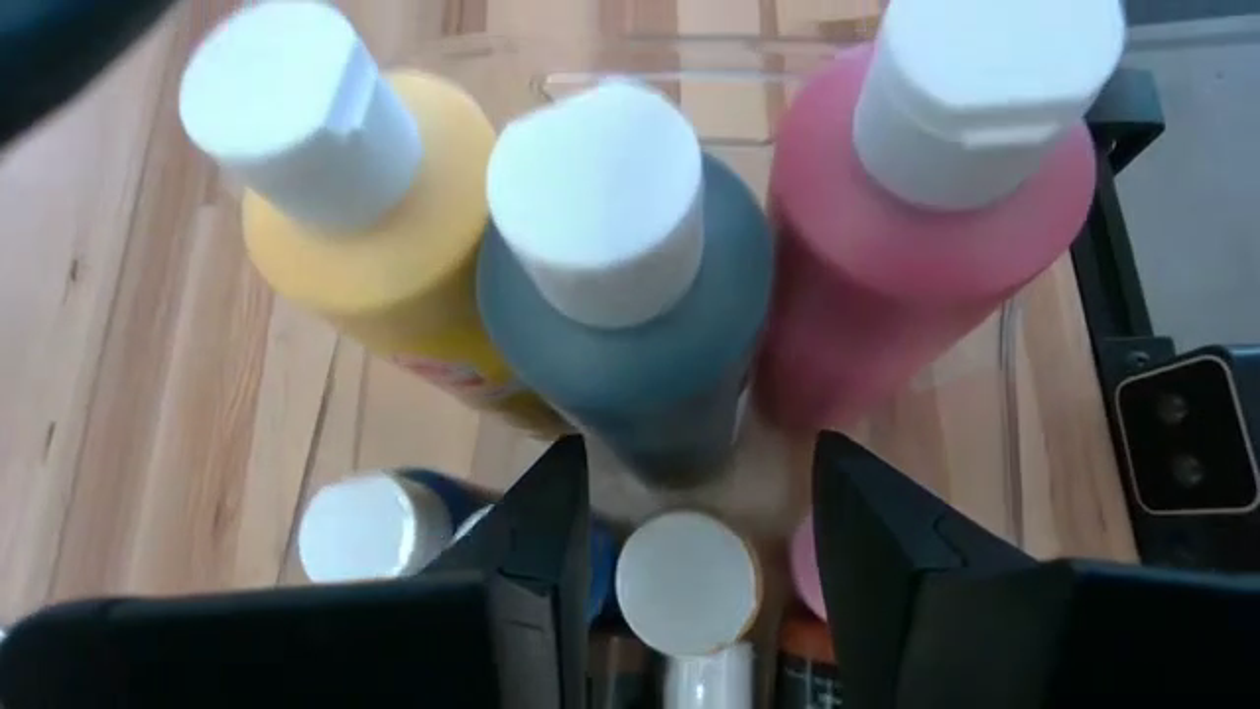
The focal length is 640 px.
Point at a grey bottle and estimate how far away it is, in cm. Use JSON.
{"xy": [630, 316], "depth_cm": 9.3}
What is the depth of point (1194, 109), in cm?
118.3
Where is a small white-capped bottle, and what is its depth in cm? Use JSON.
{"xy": [686, 581], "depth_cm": 12.7}
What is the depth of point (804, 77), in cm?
27.4
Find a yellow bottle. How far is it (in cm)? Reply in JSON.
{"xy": [384, 197], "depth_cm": 10.2}
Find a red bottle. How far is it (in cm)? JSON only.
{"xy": [928, 235], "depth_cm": 10.0}
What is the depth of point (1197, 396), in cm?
17.8
